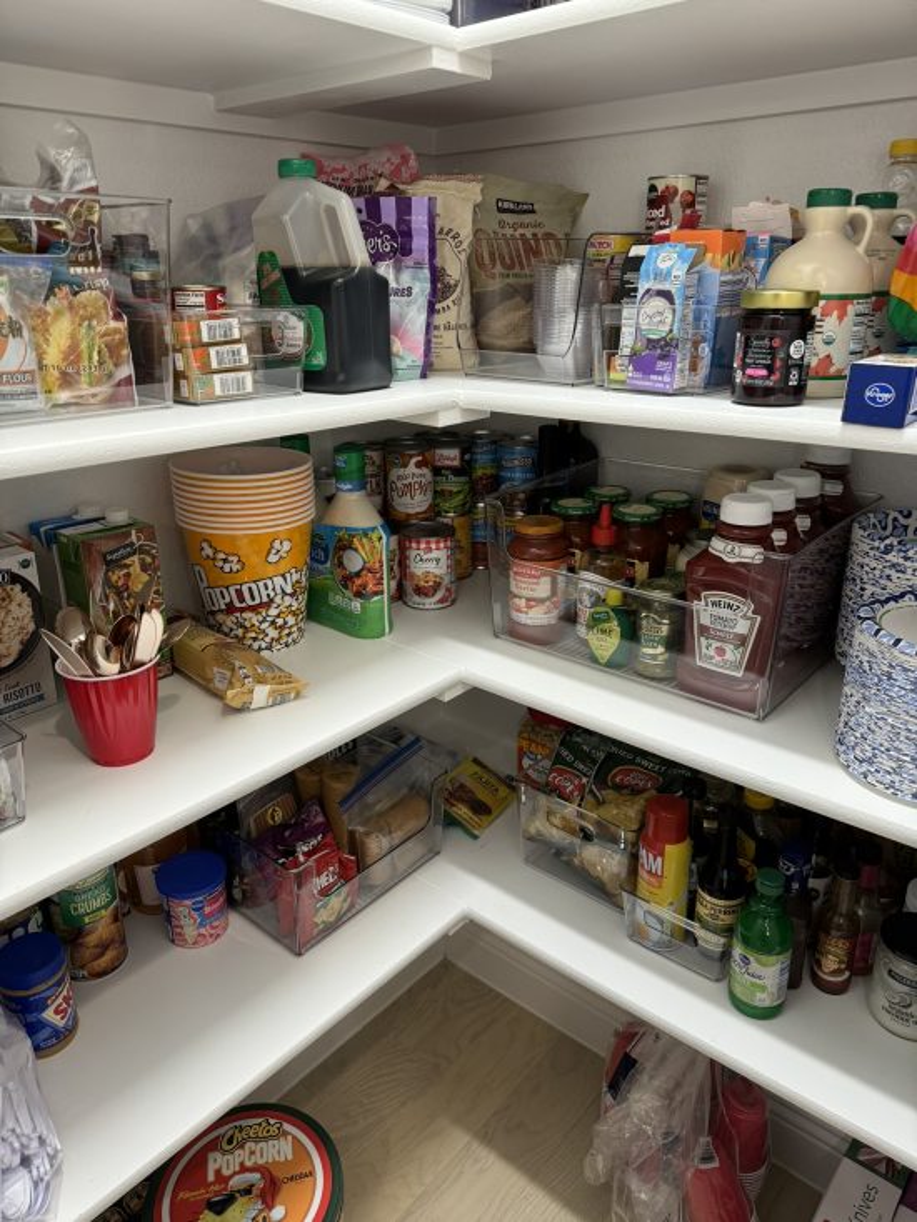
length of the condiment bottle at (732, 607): 24 cm
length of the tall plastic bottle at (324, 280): 27 cm
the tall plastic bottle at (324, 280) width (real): 13 cm
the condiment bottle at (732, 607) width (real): 10 cm
